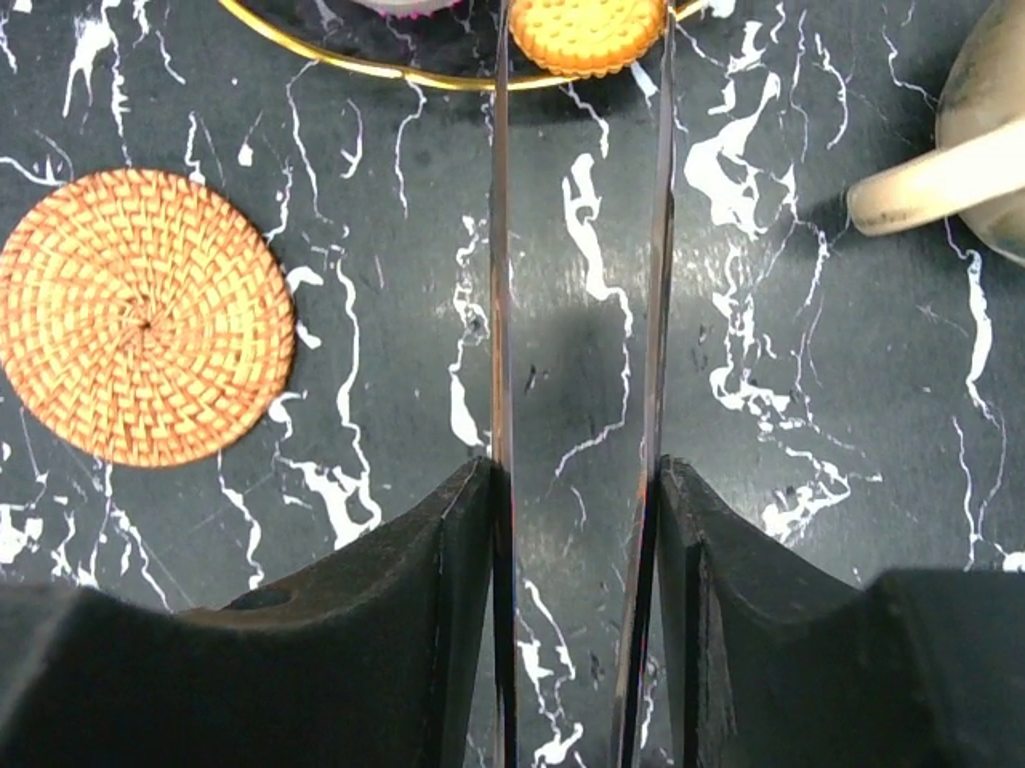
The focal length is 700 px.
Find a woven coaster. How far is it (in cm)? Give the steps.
Pixel: (143, 340)
Endpoints: (67, 184), (214, 454)
Size in the image = √((214 - 67)² + (454 - 184)²) = 307 px
Actual size ≈ 10.8 cm
Depth = focal length · actual size / size in the image = 700 · 10.8 / 307 = 24.6 cm
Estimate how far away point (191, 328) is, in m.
0.250
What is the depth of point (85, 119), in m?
0.246
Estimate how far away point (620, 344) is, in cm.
26.0
